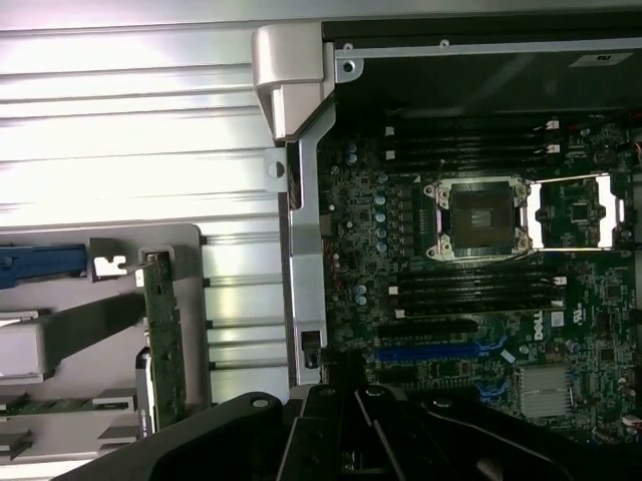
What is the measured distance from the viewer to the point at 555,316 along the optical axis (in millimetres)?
359

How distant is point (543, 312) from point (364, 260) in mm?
171

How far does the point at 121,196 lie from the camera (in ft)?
1.209

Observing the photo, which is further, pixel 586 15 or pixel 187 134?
pixel 187 134

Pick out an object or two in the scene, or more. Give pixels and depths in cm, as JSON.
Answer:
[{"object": "gpu", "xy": [163, 351], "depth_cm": 30.7}]

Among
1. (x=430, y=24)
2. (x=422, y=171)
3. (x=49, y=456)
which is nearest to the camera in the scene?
(x=430, y=24)

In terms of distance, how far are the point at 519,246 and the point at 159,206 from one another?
33.0 centimetres

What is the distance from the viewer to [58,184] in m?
0.368

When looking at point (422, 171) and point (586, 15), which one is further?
point (422, 171)

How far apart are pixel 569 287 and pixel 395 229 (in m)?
0.168

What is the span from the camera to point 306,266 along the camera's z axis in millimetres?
202

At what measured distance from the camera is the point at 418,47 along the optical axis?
202 mm

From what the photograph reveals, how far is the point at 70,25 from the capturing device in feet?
1.192

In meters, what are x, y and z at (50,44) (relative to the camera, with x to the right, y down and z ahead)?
(-0.251, -0.188, 0.364)

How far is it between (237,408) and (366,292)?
0.264 m

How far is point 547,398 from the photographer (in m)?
0.354

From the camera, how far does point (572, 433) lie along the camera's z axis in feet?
1.189

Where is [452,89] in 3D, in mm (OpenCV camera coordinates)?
(96, -113, 284)
